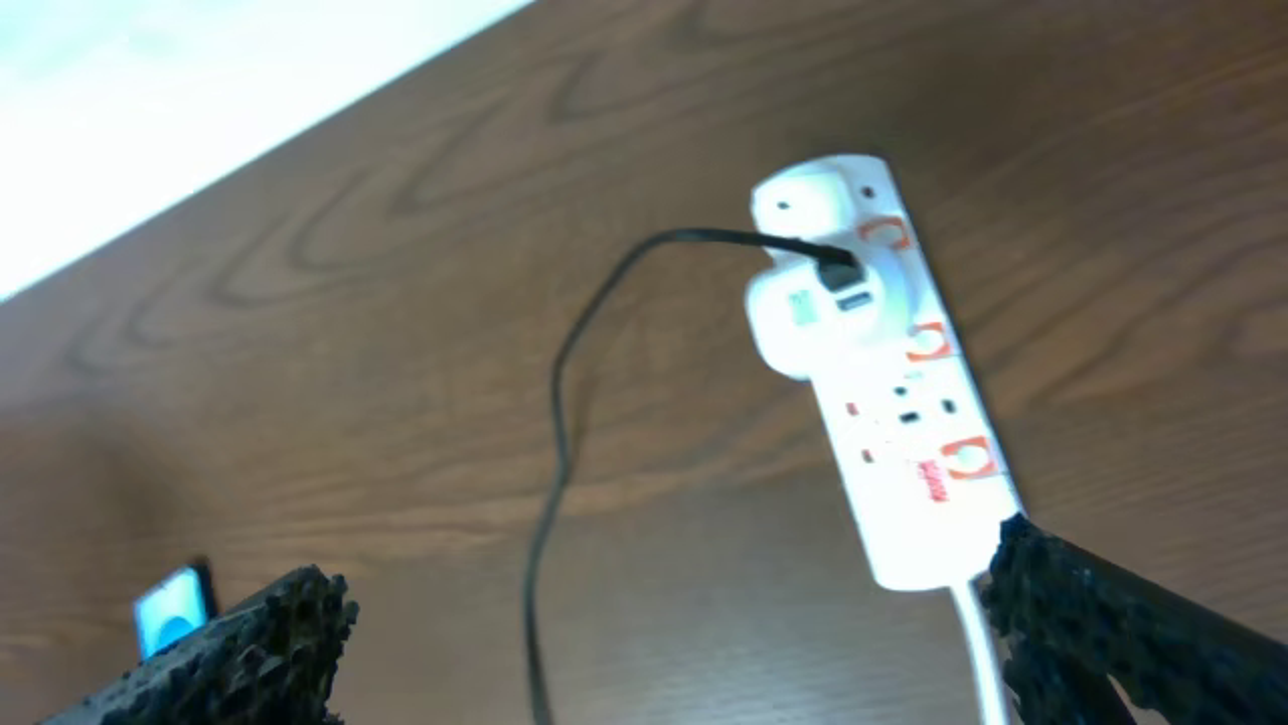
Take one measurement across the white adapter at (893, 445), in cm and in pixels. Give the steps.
Physical size ≈ 6.8 cm
Endpoints: (839, 467), (983, 409)
Apparent size = √((983 - 839)² + (467 - 409)²) = 155 px
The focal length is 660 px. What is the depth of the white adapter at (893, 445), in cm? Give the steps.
Depth = focal length × physical size / apparent size = 660 × 6.8 / 155 = 29.0 cm
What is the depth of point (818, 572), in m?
0.319
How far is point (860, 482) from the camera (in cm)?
29.6
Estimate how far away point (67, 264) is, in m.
0.632
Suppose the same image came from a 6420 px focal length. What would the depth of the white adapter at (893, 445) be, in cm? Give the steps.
Depth = focal length × physical size / apparent size = 6420 × 6.8 / 155 = 281.7 cm
